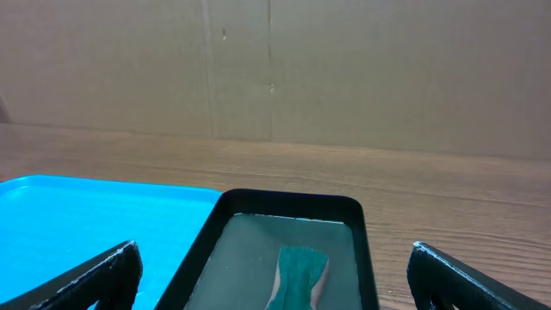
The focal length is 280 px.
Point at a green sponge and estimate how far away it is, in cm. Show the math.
Position in the image: (303, 263)
Endpoints: (275, 276), (323, 287)
Apparent span = √((323 - 275)² + (287 - 276)²) = 49 px
Physical span ≈ 4.8 cm
Distance = focal length · physical span / apparent span = 280 · 4.8 / 49 = 27.4 cm
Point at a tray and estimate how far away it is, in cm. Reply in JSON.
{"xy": [70, 216], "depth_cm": 41.2}
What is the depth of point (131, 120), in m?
0.73
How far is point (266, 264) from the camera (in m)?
0.32
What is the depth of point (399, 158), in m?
0.56
